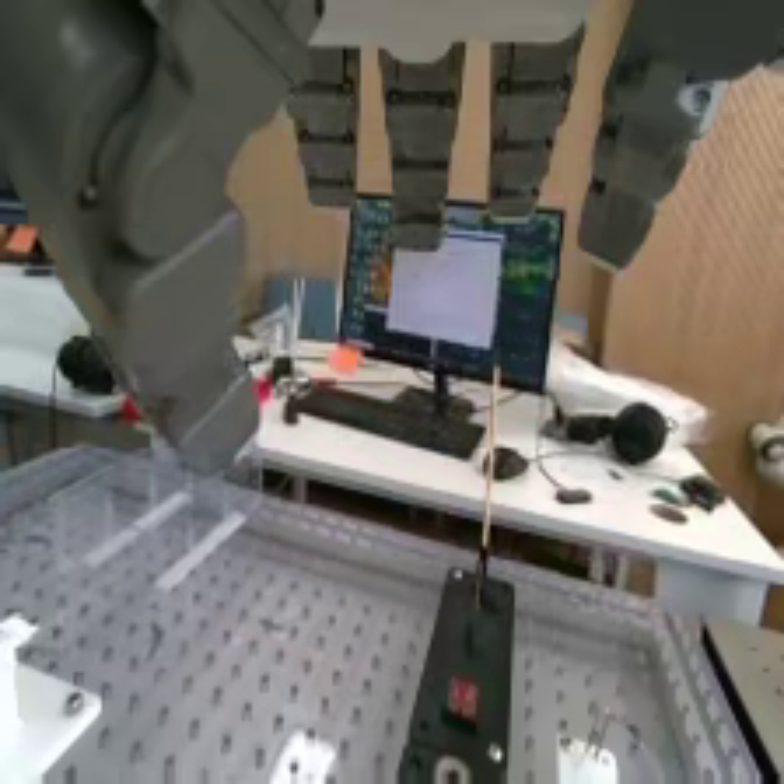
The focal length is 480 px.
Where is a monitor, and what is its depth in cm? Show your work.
Position in the image: (530, 250)
Edge pixels: (348, 278), (550, 302)
Size in the image = √((550 - 348)² + (302 - 278)²) = 203 px
True size ≈ 51.7 cm
Depth = focal length × true size / size in the image = 480 × 51.7 / 203 = 122.2 cm
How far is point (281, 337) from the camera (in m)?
1.422
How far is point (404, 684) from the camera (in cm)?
37.6
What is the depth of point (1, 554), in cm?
45.6
